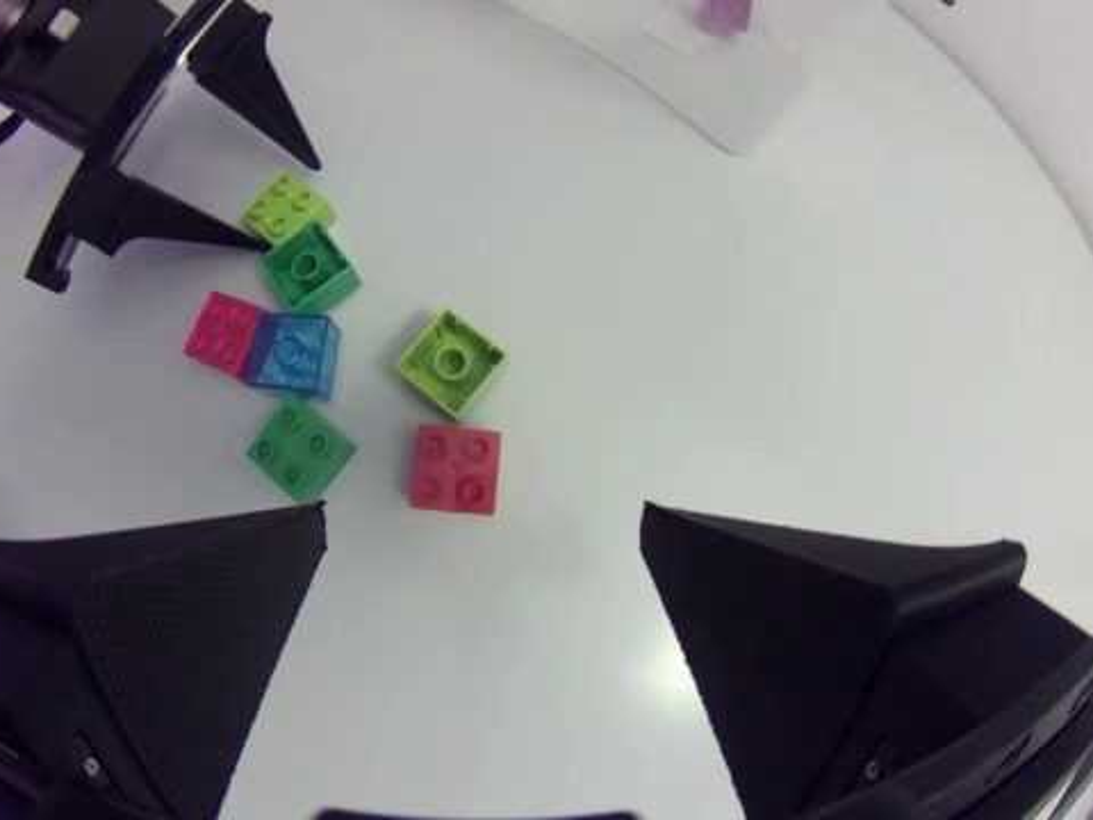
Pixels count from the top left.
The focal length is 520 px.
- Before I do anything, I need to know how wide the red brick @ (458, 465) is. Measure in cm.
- 3.3 centimeters
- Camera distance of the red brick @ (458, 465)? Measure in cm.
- 18.9 centimeters
